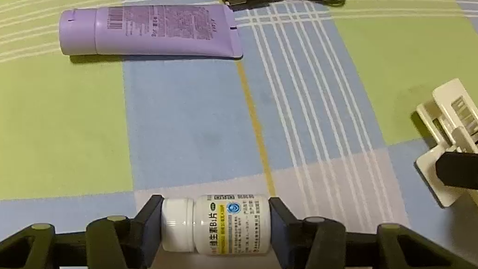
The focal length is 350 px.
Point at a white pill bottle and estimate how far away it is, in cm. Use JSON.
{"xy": [212, 224], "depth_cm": 12.5}
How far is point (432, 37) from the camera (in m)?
0.219
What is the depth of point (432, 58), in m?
0.211
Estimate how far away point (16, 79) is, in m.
0.184
